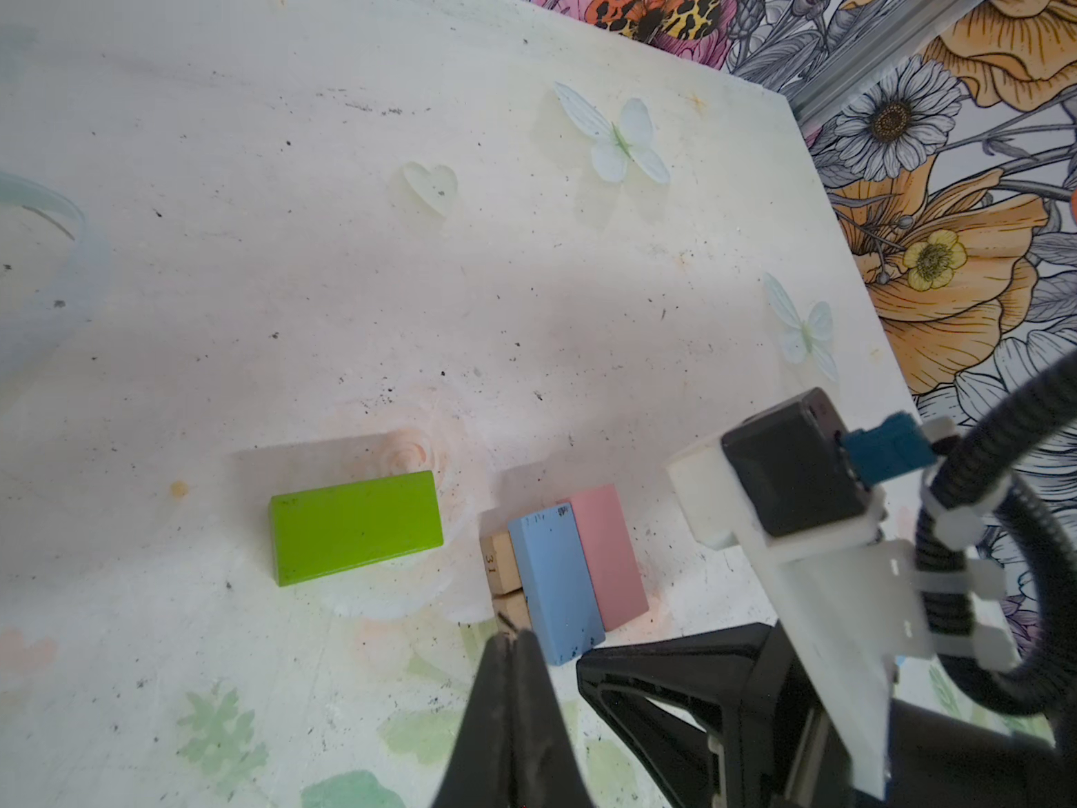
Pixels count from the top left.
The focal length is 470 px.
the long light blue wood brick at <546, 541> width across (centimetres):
3
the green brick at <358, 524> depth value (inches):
7
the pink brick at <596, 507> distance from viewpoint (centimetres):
23
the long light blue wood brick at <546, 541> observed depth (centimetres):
21
